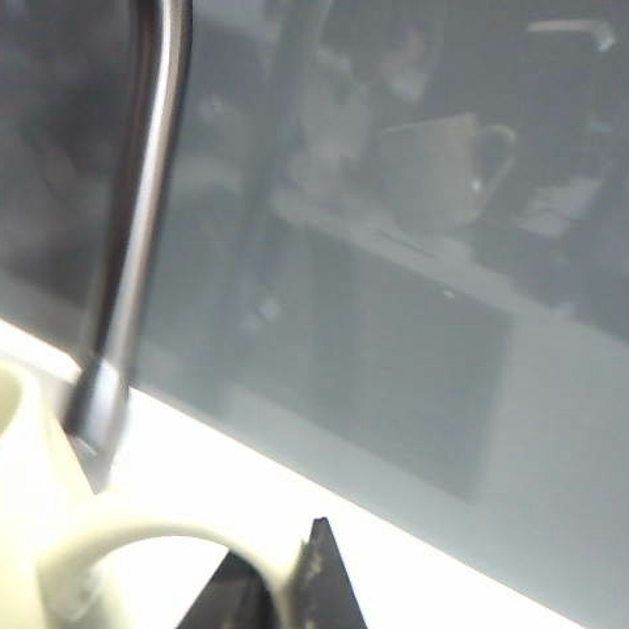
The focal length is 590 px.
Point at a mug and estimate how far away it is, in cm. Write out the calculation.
Position in the image: (439, 177)
Endpoints: (384, 184), (511, 163)
Span in pixels = sqrt((511 - 384)**2 + (184 - 163)**2) = 129 px
Physical span ~ 6.3 cm
Distance from the camera = focal length * physical span / span in pixels = 590 * 6.3 / 129 = 28.8 cm
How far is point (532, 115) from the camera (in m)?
0.28
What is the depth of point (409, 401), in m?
0.36
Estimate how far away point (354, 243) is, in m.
0.33
